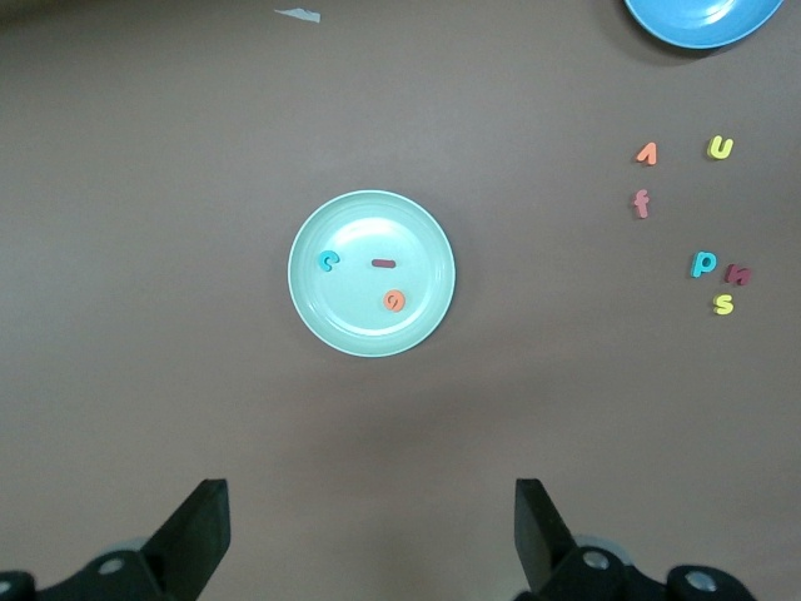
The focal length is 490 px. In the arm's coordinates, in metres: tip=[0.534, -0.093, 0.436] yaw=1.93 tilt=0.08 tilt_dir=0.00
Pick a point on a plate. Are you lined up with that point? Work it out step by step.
Plate: at (371, 272)
Going straight down, the gripper lands at: (406, 298)
Gap right in the picture ≈ -0.042 m
Gap up in the picture ≈ 0.033 m
Picture right, in the arm's axes = (cos(yaw), sin(yaw)) = (cos(1.93), sin(1.93)) = (-0.352, 0.936)
Picture up, in the arm's axes = (-sin(yaw), cos(yaw)) = (-0.936, -0.352)
Move = gap right · picture right + gap up · picture up = -0.042 · (-0.352, 0.936) + 0.033 · (-0.936, -0.352) = (-0.016, -0.051) m
Goal = tip + move = (0.534, -0.093) + (-0.016, -0.051) = (0.518, -0.144) m
Distance to move = √((-0.016)² + (-0.051)²) = 0.053 m
Lined up (within 0.02 m)? 0.053 ≥ 0.02, so no
